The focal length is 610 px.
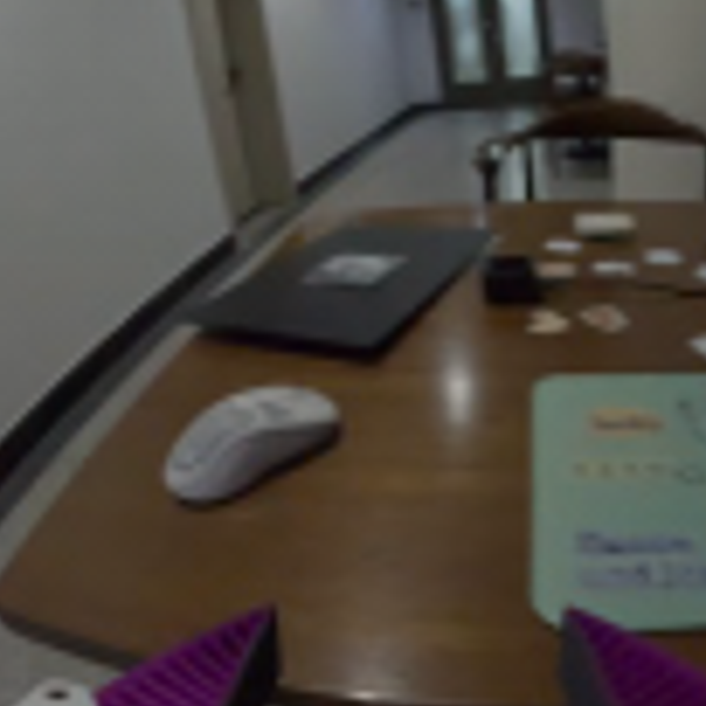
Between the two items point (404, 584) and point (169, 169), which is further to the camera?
point (169, 169)

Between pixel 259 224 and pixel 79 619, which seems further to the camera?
pixel 259 224

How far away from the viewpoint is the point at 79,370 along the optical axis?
2.197m

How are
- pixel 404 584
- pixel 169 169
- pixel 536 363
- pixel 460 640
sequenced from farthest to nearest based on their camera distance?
pixel 169 169, pixel 536 363, pixel 404 584, pixel 460 640

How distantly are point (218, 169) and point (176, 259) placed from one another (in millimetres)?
626

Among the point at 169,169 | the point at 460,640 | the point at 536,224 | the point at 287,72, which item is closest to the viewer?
the point at 460,640

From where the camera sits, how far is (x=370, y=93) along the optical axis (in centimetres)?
558.6

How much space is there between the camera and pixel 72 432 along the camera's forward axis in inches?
79.19

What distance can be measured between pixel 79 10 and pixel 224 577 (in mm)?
2454

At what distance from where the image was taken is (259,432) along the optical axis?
377 mm

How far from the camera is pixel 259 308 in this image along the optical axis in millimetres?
595

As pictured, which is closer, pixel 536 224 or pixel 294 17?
pixel 536 224

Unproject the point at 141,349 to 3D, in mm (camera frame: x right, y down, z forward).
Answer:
(-905, -26, 2489)

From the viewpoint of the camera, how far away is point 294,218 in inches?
151.78

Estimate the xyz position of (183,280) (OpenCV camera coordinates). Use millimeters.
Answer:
(-830, -361, 2869)

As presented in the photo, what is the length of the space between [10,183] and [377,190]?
2.789 metres

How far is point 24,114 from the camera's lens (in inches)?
70.83

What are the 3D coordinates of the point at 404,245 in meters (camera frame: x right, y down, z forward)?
(0.059, -0.125, 0.696)

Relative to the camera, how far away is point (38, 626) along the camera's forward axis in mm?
304

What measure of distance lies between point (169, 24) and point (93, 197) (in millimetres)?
1025

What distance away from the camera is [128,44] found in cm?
228.6

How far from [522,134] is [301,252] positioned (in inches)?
33.47

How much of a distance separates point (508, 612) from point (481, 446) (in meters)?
0.129
